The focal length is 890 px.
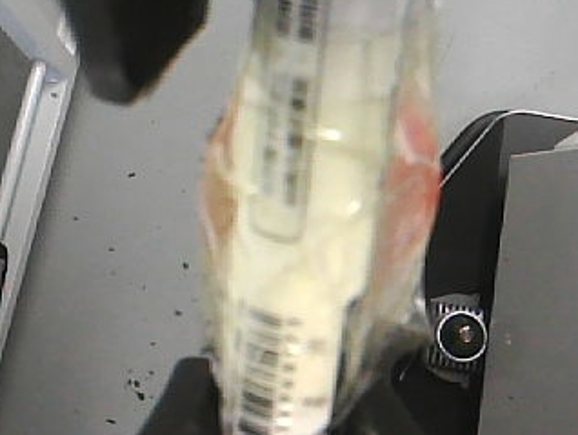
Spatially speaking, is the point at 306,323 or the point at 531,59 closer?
the point at 306,323

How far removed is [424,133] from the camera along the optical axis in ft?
0.33

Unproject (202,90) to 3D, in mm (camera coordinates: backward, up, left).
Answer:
(-1081, 155, 105)

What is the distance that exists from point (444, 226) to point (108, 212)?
1.290ft

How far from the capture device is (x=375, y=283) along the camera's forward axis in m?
0.10

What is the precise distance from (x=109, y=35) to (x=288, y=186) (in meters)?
0.02

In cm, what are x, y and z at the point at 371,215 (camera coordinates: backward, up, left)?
(-9.1, 0.0, -0.8)

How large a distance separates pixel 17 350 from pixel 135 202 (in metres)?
0.21

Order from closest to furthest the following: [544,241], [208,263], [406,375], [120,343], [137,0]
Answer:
[137,0], [208,263], [544,241], [406,375], [120,343]

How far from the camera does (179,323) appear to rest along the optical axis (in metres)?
1.03

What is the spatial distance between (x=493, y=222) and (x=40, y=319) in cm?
51.8

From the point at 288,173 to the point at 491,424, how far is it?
774 millimetres

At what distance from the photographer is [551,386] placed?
725 mm

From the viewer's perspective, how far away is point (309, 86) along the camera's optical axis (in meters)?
0.08

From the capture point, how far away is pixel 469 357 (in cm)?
83.7

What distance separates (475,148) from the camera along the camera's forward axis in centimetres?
95.7

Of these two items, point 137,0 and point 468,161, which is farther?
point 468,161

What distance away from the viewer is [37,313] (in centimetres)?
103.4

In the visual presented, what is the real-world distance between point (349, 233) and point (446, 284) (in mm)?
841

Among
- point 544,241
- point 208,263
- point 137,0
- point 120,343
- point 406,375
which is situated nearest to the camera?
point 137,0

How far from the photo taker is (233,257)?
0.304ft

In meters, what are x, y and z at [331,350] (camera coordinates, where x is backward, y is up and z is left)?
(-0.095, -0.014, -0.004)

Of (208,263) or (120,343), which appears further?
(120,343)
